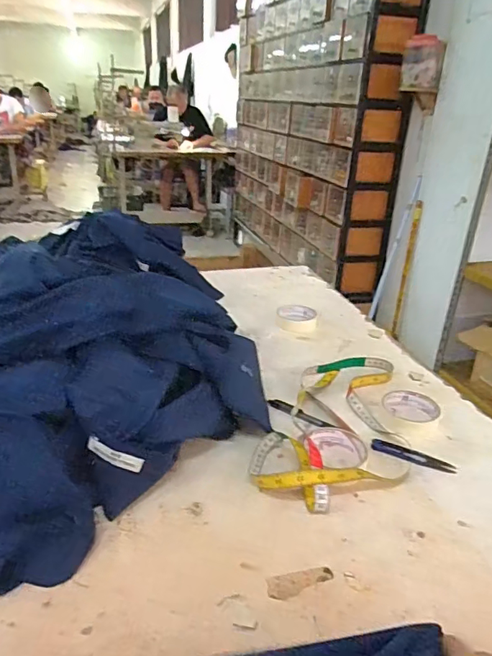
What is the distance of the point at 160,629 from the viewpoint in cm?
43.3

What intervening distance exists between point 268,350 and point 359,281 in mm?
1646

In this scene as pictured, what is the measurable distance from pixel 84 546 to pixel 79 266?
358 millimetres

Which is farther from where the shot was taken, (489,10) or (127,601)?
(489,10)

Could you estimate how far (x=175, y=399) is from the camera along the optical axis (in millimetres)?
595

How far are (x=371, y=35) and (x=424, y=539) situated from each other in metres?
2.064

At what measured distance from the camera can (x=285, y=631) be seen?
43.1cm

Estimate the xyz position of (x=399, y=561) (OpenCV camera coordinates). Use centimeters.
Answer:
(15.5, 23.6, 49.9)

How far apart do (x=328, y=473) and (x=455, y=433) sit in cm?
24.2

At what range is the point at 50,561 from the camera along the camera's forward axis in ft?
1.561

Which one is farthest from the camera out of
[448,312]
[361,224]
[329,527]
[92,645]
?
[361,224]

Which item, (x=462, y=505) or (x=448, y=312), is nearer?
(x=462, y=505)

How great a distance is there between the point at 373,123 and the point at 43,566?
83.82 inches

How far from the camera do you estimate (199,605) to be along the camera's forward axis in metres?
0.454

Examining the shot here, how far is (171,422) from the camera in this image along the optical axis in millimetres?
580

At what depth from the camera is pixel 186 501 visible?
0.567 meters

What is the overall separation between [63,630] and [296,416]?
386 mm

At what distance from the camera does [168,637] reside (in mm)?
427

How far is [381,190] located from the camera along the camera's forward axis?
2297mm

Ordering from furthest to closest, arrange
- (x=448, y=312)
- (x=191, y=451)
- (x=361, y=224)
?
1. (x=361, y=224)
2. (x=448, y=312)
3. (x=191, y=451)

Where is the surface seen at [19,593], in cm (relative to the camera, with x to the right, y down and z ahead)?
(-20.8, 24.4, 45.4)

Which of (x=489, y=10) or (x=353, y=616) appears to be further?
(x=489, y=10)

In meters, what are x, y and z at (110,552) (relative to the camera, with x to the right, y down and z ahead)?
(-0.136, 0.226, 0.498)
